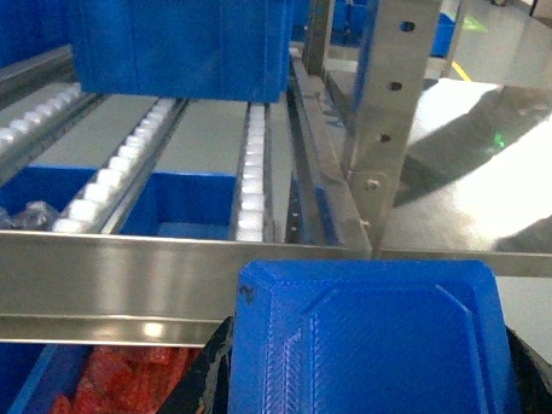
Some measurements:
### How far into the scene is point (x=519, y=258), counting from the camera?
579 mm

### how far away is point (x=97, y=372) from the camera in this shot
842 mm

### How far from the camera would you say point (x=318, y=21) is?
1004 mm

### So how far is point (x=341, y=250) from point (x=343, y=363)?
295 mm

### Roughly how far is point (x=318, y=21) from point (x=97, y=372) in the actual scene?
784 mm

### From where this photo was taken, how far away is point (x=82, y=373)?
882 mm

